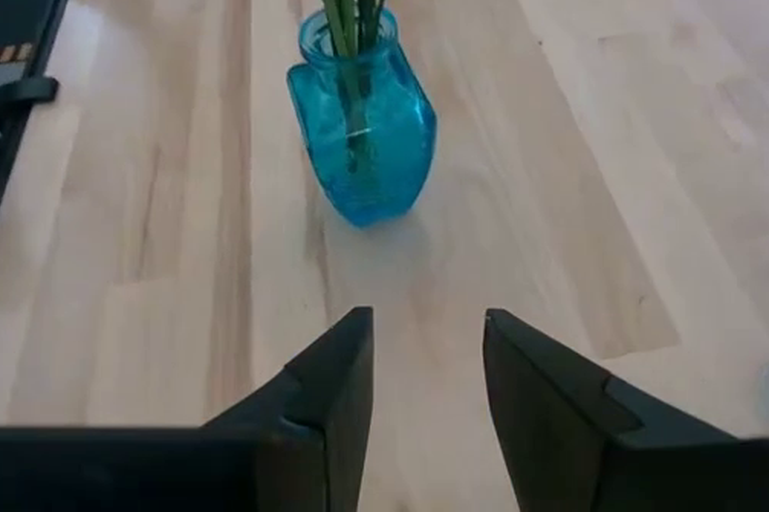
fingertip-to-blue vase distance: 6 inches.
